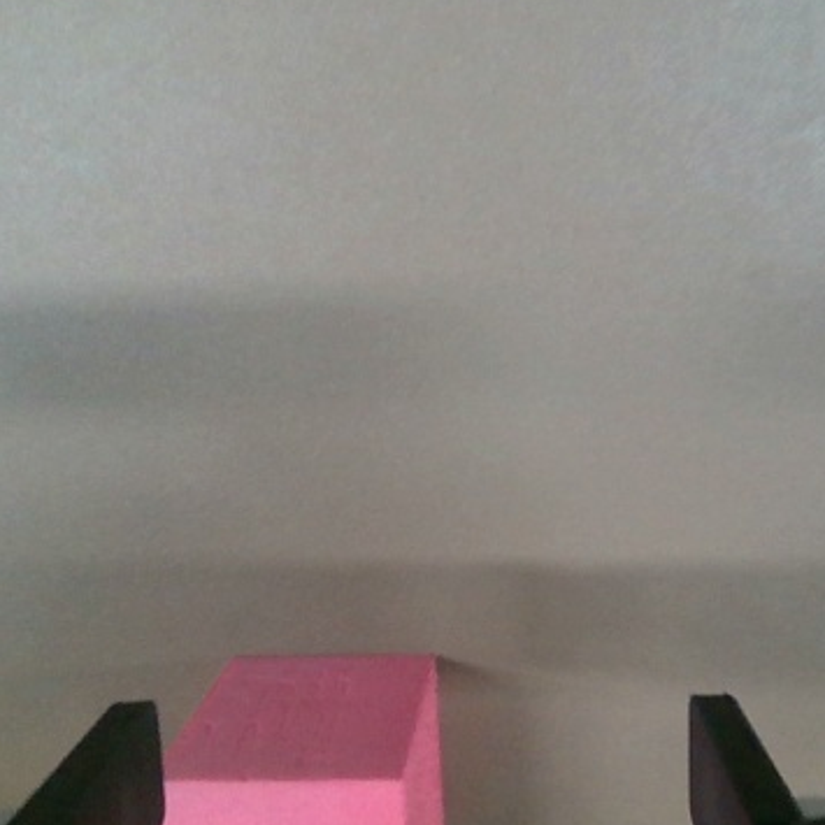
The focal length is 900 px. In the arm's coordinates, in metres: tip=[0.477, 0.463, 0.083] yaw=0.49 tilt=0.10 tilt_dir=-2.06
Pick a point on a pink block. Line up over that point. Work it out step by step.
Pink block: at (307, 793)
Going straight down, the gripper lands at: (469, 545)
Offset right in the image ≈ -0.028 m
Offset up in the image ≈ -0.031 m
Image right, in the arm's axes = (cos(yaw), sin(yaw)) = (cos(0.49), sin(0.49)) = (0.882, 0.471)
Image up, in the arm's axes = (-sin(yaw), cos(yaw)) = (-0.471, 0.882)
Move = offset right × image right + offset up × image up = -0.028 × (0.882, 0.471) + (-0.031) × (-0.471, 0.882) = (-0.010, -0.041) m
New position = tip + move = (0.477, 0.463) + (-0.010, -0.041) = (0.467, 0.422) m
Distance to move = √((-0.010)² + (-0.041)²) = 0.042 m
Lined up before the move (within 0.02 m)? 0.042 ≥ 0.02, so no
